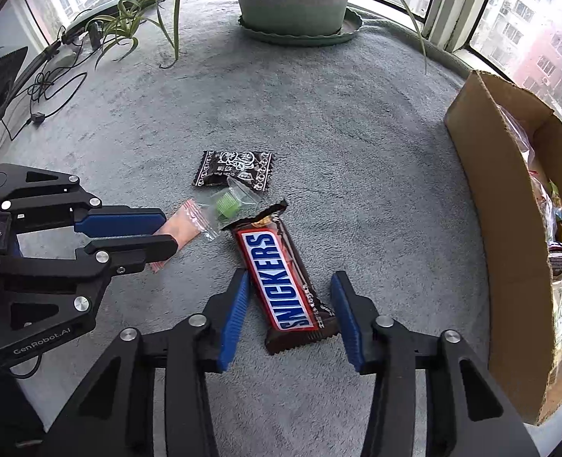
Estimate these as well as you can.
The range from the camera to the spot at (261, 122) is 16 centimeters.
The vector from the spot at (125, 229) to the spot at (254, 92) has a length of 14 centimeters.
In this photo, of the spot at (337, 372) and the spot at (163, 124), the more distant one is the spot at (163, 124).
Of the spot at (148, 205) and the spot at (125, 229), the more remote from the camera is the spot at (148, 205).
